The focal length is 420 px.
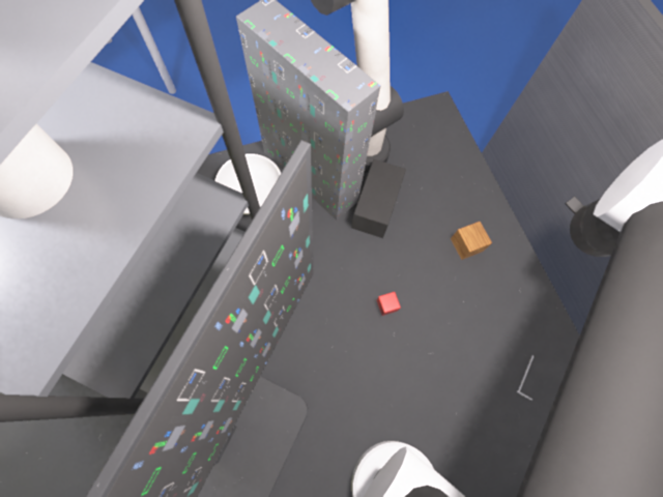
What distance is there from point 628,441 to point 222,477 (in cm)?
55.3

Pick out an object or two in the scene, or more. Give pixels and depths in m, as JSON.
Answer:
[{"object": "block", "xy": [388, 303], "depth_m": 0.698}, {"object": "cube", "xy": [470, 240], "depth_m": 0.726}, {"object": "box", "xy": [378, 198], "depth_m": 0.728}]

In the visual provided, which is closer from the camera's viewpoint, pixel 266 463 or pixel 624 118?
pixel 266 463

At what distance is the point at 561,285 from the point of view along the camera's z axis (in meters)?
1.09

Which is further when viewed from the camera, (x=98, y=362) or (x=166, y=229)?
(x=166, y=229)

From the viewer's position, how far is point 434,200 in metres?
0.80

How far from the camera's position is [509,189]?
1191mm

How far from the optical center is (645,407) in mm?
251

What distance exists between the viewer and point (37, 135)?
0.35 m

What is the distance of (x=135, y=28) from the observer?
1.72m

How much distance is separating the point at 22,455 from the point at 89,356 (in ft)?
0.91

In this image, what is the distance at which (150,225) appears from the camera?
382 millimetres

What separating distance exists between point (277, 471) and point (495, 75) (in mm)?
1674

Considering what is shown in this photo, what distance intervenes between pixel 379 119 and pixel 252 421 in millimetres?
521

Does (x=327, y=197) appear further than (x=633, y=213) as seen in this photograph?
Yes

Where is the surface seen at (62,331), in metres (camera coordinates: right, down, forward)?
(-0.223, 0.069, 0.346)

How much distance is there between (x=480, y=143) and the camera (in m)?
1.58

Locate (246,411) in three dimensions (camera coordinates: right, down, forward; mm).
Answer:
(-133, 254, 649)
